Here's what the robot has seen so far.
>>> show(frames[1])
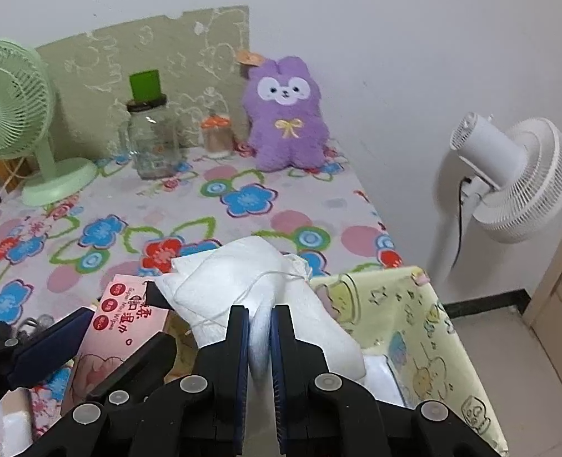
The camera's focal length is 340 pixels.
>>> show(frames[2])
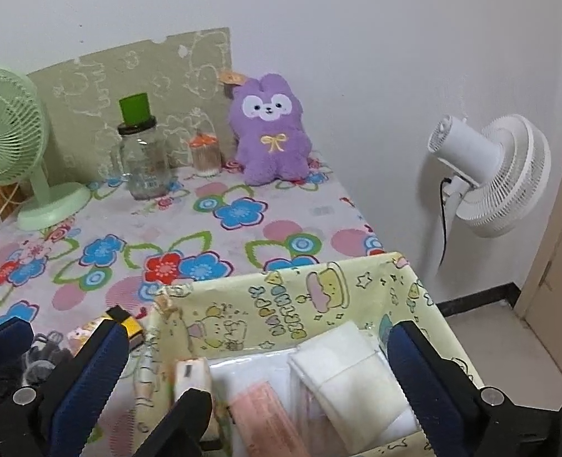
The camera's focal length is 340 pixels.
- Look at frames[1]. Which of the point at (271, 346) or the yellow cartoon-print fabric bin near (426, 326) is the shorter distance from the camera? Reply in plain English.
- The point at (271, 346) is in front.
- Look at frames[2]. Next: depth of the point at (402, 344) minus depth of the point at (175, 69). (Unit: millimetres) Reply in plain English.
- About -507 mm.
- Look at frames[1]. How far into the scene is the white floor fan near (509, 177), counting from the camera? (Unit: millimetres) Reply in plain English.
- 574 mm, roughly.
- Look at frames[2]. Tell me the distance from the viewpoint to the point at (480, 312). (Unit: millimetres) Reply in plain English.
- 1210 mm from the camera.
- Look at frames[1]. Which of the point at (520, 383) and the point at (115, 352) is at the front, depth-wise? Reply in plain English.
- The point at (115, 352), I think.
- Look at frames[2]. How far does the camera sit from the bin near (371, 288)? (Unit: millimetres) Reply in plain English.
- Maybe 272 mm.
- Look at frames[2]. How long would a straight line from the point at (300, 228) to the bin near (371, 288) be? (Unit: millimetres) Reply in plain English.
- Looks like 223 mm.
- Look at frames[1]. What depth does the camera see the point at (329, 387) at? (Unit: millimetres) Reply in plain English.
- Maybe 77 mm.
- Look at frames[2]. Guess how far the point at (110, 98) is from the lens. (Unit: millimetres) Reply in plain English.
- 611 mm from the camera.
